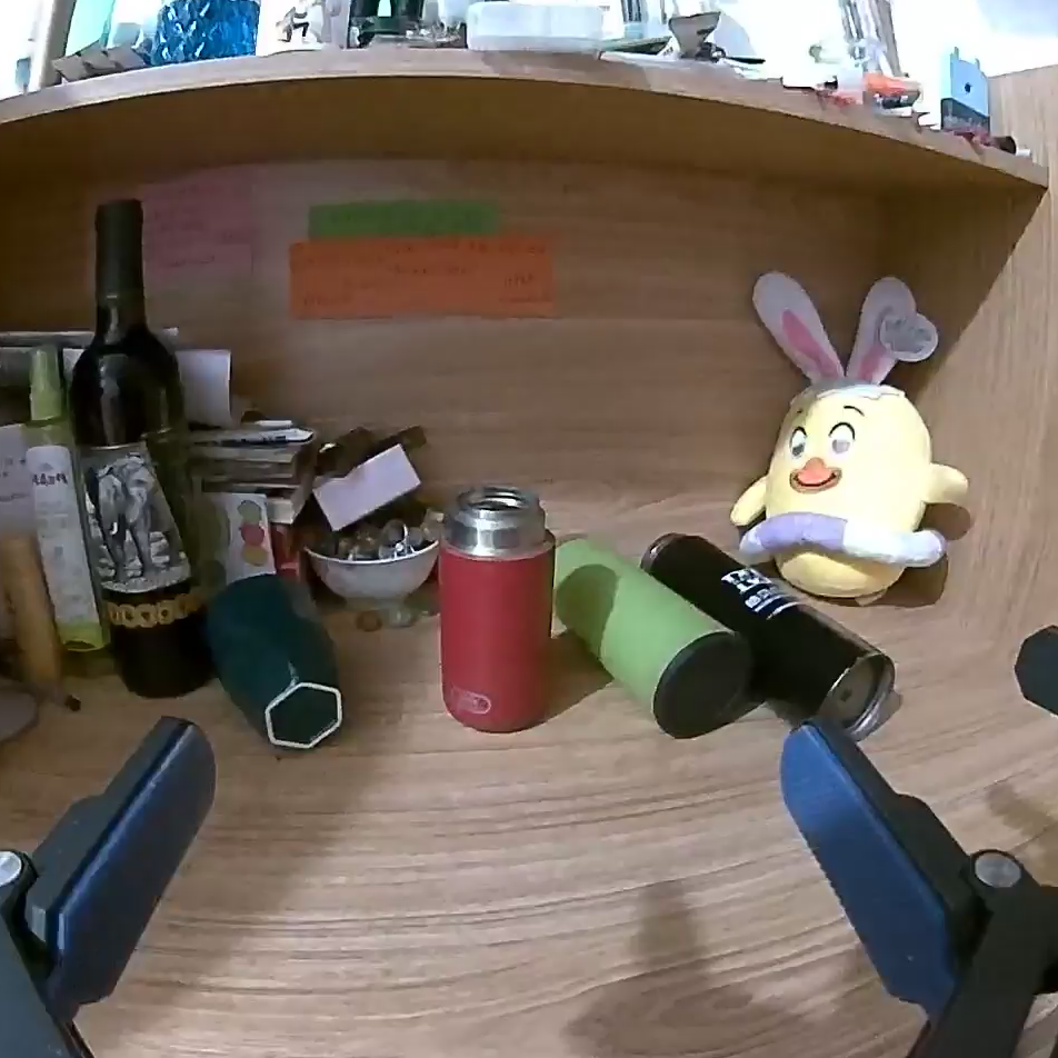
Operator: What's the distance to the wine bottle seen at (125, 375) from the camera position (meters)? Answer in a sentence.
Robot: The camera is separated from the wine bottle seen at (125, 375) by 0.330m.
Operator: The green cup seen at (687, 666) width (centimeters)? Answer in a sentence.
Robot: To fit around the green cup seen at (687, 666), the fingers should spread 6.0cm.
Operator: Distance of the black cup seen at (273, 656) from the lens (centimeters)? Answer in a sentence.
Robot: The depth of the black cup seen at (273, 656) is 34.2cm.
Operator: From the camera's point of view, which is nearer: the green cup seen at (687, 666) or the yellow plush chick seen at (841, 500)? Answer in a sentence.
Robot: Between the yellow plush chick seen at (841, 500) and the green cup seen at (687, 666), the nearer to the camera turns out to be the green cup.
